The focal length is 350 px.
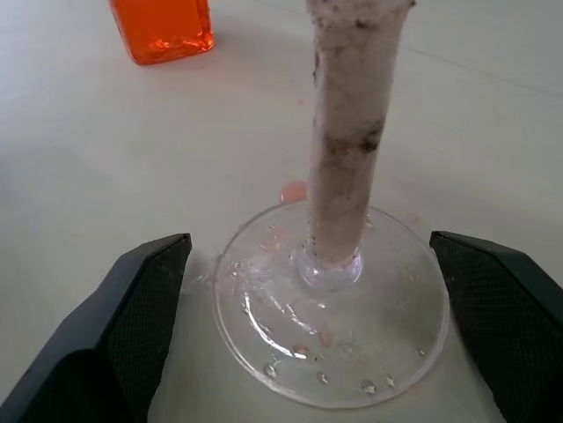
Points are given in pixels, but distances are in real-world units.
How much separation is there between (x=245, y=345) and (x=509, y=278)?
0.063 m

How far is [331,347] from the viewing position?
9.0 centimetres

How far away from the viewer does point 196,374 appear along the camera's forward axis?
87mm

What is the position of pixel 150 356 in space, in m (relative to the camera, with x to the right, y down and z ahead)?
(-0.026, 0.030, 0.071)

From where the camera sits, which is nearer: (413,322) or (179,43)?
(413,322)

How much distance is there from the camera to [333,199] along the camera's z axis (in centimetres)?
7.3

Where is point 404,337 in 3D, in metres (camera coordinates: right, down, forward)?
(0.033, 0.033, 0.091)

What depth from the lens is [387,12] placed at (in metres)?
0.047

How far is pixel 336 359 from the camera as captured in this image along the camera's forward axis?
3.47 inches

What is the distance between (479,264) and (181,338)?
2.99 inches

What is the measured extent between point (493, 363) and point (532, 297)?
19 mm

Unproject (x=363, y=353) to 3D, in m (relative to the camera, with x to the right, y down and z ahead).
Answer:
(0.022, 0.036, 0.089)

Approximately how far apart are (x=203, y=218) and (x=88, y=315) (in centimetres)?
5.9

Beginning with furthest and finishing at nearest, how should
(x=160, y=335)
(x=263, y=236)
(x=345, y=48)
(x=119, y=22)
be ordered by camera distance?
1. (x=119, y=22)
2. (x=263, y=236)
3. (x=160, y=335)
4. (x=345, y=48)

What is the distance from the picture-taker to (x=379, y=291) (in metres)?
0.098

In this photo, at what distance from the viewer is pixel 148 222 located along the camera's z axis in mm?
117

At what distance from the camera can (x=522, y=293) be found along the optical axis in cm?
6.5

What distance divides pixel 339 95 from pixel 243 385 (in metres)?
0.071

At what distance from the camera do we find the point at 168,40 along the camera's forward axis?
19.8 centimetres

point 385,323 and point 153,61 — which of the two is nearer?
point 385,323

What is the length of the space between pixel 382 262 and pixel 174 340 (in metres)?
0.063

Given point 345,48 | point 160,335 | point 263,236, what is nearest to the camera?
point 345,48

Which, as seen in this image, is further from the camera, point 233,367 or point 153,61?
point 153,61
